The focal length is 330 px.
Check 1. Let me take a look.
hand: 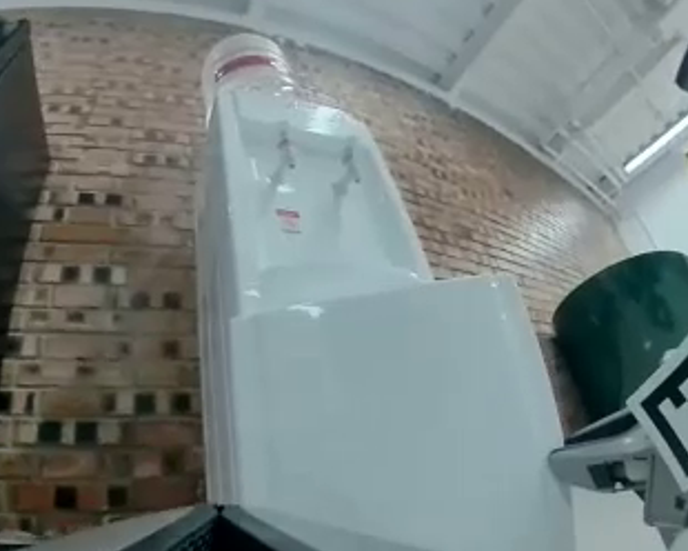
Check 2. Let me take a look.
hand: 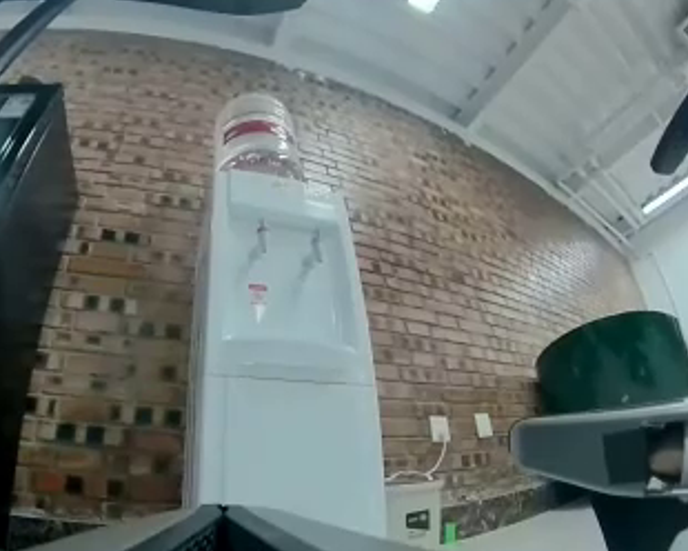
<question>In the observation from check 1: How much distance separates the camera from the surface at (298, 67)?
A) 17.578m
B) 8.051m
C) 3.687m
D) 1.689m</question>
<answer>D</answer>
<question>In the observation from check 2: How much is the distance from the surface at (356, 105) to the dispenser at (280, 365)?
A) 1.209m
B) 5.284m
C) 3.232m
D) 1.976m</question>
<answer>D</answer>
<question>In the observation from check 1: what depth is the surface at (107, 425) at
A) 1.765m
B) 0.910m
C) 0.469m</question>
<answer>C</answer>
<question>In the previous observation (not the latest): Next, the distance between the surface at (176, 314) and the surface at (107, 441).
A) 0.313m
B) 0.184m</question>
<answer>A</answer>
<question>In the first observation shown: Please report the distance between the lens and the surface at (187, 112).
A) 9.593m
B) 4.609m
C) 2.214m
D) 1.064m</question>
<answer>D</answer>
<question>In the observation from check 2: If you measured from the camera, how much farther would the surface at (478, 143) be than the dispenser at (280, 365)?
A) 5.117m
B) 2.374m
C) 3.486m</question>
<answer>B</answer>
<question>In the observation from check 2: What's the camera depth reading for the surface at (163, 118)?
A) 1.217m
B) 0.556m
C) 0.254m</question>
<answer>A</answer>
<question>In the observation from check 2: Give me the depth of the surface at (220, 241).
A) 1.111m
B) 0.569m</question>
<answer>B</answer>
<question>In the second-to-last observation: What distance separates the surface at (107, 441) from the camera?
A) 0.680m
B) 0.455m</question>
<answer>B</answer>
